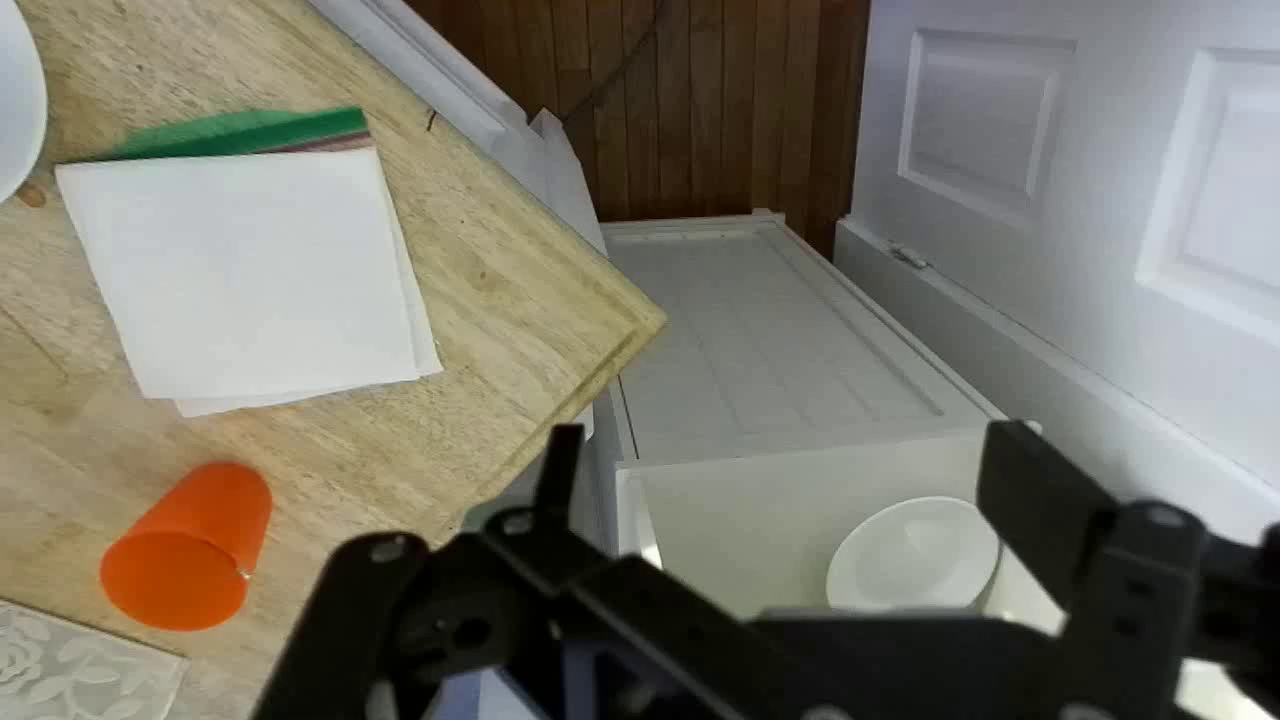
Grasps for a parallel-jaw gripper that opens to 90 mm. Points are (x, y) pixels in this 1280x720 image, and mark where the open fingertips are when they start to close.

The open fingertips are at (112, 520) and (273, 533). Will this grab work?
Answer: Yes

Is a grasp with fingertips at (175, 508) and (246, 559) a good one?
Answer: No

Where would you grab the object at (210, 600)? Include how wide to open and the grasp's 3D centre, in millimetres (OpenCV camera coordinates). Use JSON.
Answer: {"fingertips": [[118, 516], [268, 575]], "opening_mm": 90, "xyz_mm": [-276, 112, 450]}

